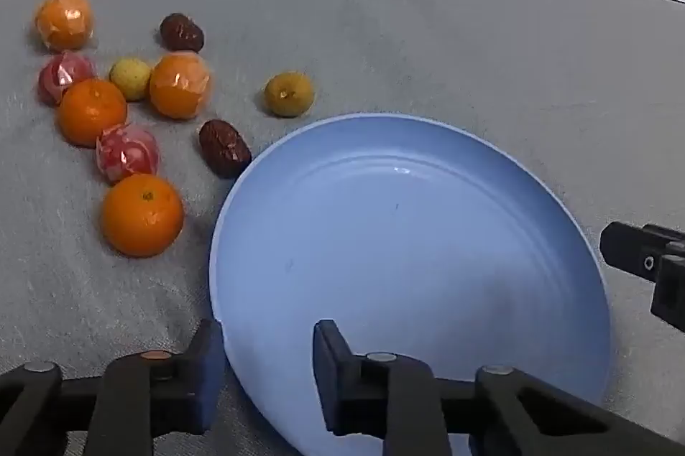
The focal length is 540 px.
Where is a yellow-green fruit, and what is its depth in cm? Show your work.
Pixel: (288, 93)
Edge pixels: (264, 94), (313, 94)
Apparent size = 313 - 264 = 49 px
Real size ≈ 2.9 cm
Depth = focal length · real size / apparent size = 540 · 2.9 / 49 = 32.0 cm
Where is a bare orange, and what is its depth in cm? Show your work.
Pixel: (141, 213)
Edge pixels: (111, 245), (171, 185)
Apparent size = √((171 - 111)² + (245 - 185)²) = 85 px
Real size ≈ 3.9 cm
Depth = focal length · real size / apparent size = 540 · 3.9 / 85 = 24.8 cm
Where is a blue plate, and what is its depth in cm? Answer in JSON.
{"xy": [404, 230], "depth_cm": 26.2}
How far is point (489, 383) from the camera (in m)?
0.089
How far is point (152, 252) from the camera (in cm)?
24.1
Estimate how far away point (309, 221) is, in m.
0.253
